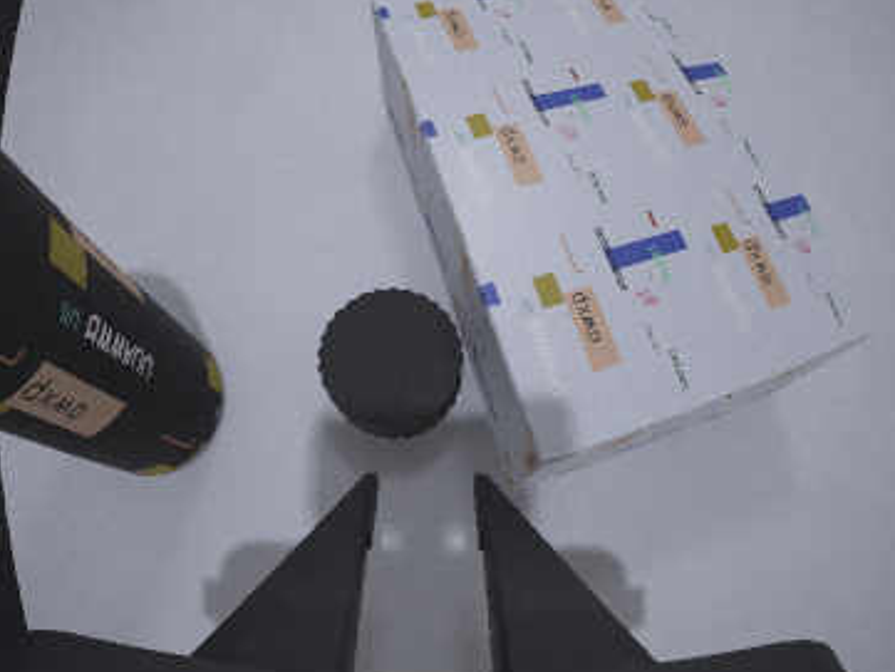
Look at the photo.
I'm trying to aim at the box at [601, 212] — tell me the sideways and up/down shift. I need it in centimeters. Format: JSON Use signs: + is right and down.
=> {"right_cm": 4.3, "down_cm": -5.6}
I'm trying to aim at the cap — tell me the sideways and up/down shift. I need it in centimeters. Format: JSON Count right and down as positive.
=> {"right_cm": -1.0, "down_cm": -0.7}
I'm trying to aim at the point at [640, 514] — tell me the sideways and up/down shift. I need it in centimeters. Format: JSON Use signs: + is right and down.
=> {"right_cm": 6.8, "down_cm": 3.9}
I'm trying to aim at the point at [789, 115] — tell me the sideways and up/down shift. I need it in centimeters. Format: JSON Count right and down as positive.
=> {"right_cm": 16.4, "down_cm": -8.3}
how much further forward from fingertips to the cap
I need it in centimeters. Format: JSON
=> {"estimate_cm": 4.7}
